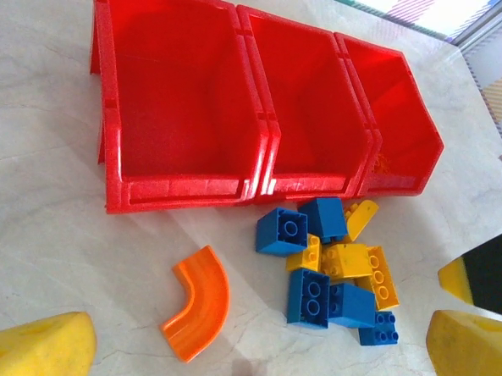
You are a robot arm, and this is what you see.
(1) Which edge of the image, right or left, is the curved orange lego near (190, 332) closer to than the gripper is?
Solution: left
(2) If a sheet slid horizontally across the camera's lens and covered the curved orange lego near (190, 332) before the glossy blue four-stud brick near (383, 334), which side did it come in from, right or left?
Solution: left
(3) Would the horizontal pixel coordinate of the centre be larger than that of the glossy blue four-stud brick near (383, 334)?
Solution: no
